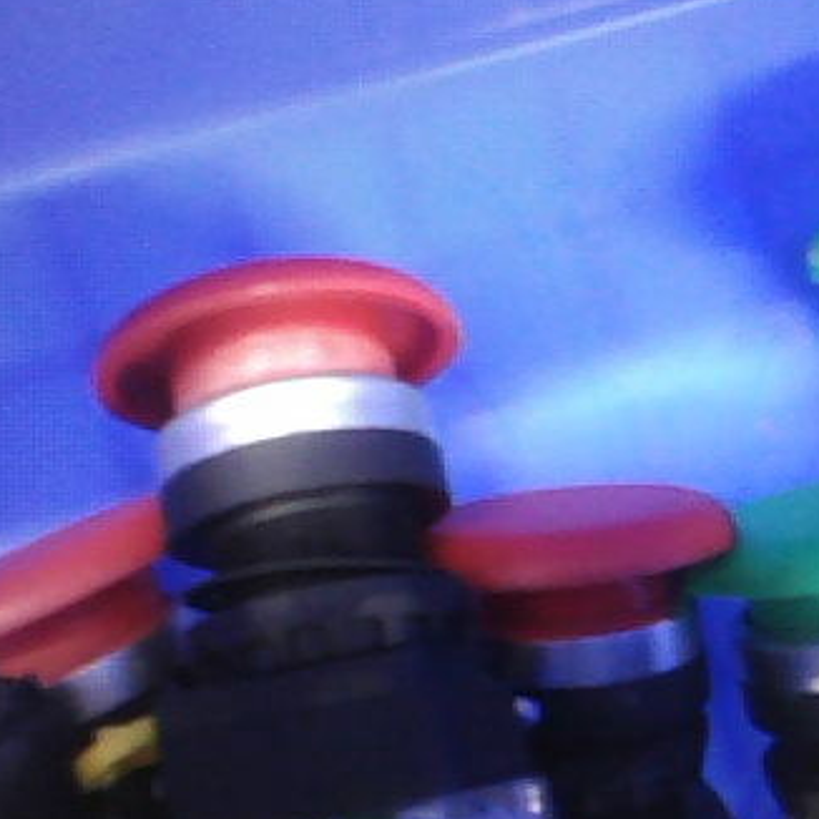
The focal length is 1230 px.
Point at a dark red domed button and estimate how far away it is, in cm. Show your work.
Location: (280, 317)
Endpoints: (100, 361), (447, 304)
Apparent size = √((447 − 100)² + (361 − 304)²) = 352 px
Real size ≈ 3.5 cm
Distance from the camera = focal length × real size ÷ apparent size = 1230 × 3.5 ÷ 352 = 12.2 cm
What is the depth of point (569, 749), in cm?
13.4
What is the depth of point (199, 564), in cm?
12.0
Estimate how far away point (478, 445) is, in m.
0.162
